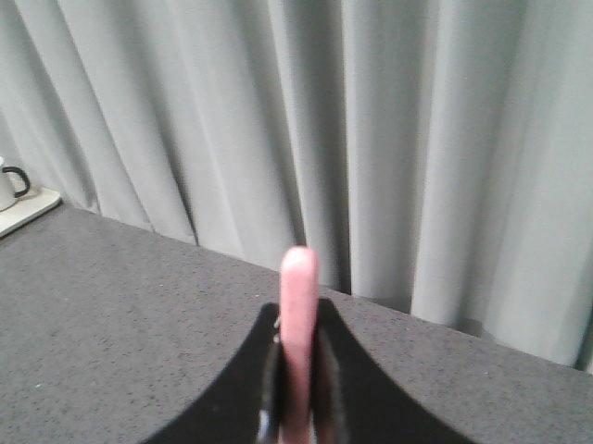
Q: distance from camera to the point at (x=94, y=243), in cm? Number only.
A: 78.7
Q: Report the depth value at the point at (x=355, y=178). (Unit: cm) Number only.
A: 54.0
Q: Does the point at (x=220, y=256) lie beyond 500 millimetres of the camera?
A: yes
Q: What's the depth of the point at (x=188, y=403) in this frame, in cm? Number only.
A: 51.0
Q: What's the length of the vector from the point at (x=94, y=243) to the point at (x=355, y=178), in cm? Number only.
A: 49.2
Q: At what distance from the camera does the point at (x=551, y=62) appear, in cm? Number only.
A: 39.6
